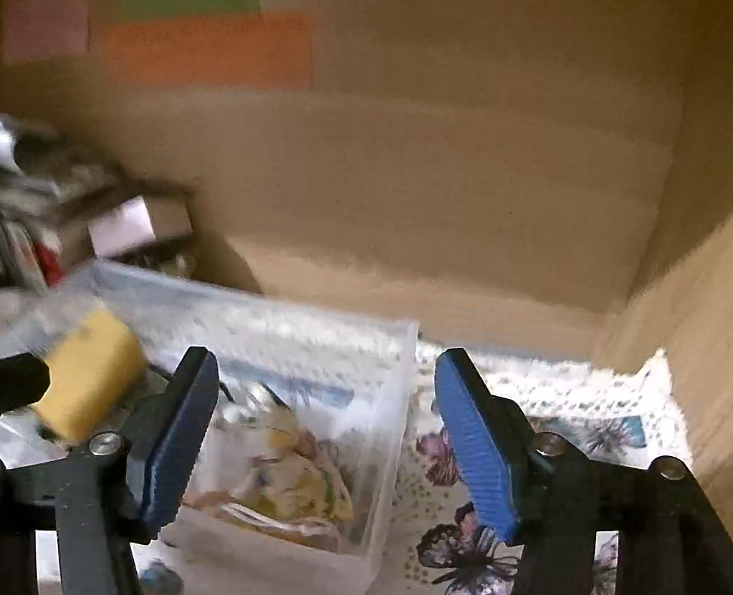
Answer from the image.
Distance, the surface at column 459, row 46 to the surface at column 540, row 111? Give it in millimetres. Roughly 81 mm.
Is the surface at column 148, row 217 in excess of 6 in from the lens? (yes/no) Yes.
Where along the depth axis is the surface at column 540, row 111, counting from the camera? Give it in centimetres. Roughly 30.5 cm.
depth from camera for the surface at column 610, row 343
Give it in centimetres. Roughly 39.1 cm.
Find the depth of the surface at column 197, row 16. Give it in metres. Roughly 0.297 m.
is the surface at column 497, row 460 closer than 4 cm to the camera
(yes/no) No.
